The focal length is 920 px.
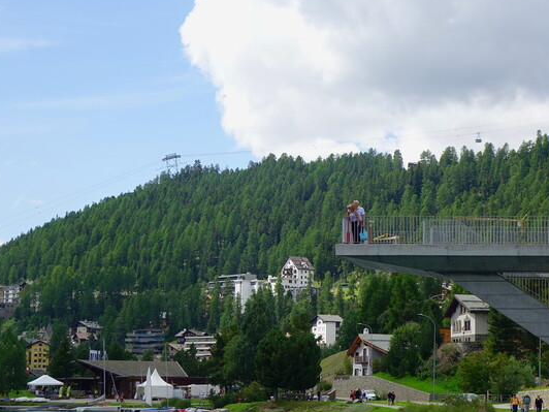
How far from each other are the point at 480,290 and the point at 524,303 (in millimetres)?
2157

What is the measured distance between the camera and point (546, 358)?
216 feet

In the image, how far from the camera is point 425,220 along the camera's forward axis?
43458mm

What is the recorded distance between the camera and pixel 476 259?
42.6 metres

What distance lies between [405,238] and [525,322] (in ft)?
22.5

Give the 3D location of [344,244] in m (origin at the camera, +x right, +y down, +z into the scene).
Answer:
(3.26, 1.79, 43.07)

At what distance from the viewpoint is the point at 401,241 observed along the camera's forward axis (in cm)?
4331

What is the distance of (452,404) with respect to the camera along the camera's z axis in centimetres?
7305

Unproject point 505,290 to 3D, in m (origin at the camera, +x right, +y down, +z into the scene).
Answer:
(10.85, 3.99, 42.73)

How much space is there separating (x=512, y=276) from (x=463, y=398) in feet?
102

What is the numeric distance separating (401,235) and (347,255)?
2847 mm

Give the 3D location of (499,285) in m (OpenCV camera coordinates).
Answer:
(10.65, 3.76, 42.91)

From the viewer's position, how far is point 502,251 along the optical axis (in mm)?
41939

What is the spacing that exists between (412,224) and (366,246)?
2.42 metres

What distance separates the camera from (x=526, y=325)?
42.1 metres

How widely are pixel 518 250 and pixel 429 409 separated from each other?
39.7 meters

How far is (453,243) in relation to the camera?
139ft

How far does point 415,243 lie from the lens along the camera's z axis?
141ft
